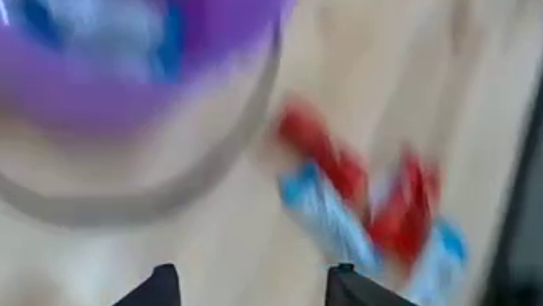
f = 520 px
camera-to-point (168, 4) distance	358 mm
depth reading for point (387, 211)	398 mm
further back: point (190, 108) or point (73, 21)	point (190, 108)
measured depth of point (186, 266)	328 mm
